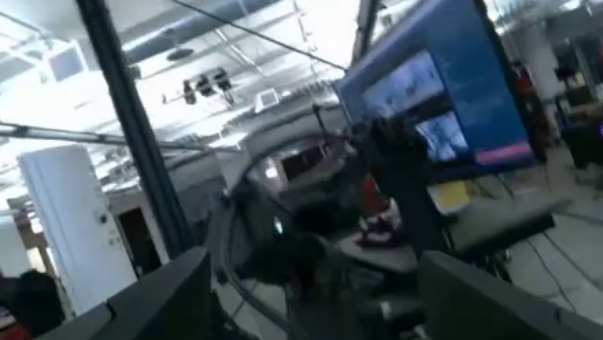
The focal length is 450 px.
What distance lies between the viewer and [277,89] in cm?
500.5

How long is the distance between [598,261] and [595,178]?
82.42 inches

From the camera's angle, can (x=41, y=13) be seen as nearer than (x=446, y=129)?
No

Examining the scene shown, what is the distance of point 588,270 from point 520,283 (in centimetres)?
40.7

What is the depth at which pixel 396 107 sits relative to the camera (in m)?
1.25

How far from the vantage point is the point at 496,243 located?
1017mm

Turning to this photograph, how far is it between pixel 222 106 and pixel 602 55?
3813 millimetres

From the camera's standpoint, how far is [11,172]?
4.72 metres

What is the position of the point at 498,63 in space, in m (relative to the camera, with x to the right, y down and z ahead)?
(0.377, -0.204, 0.893)

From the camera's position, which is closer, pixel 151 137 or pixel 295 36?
pixel 151 137

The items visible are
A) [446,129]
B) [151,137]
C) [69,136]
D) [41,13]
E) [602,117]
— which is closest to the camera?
[151,137]

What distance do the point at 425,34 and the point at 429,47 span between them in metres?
0.03

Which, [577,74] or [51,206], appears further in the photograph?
[577,74]

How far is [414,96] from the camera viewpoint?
1.16m

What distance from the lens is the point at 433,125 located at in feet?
3.71

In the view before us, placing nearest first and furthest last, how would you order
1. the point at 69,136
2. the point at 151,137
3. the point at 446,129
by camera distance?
the point at 151,137, the point at 446,129, the point at 69,136

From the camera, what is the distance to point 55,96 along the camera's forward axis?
3.59 meters

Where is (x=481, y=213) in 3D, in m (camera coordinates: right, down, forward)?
(0.481, 0.118, 1.223)

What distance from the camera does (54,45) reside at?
3.58 metres

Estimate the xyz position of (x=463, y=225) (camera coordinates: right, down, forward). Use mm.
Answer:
(414, 144, 1164)

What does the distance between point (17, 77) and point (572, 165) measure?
5680 millimetres

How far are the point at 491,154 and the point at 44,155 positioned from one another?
3.62m

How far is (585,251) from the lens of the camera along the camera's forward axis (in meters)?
3.23
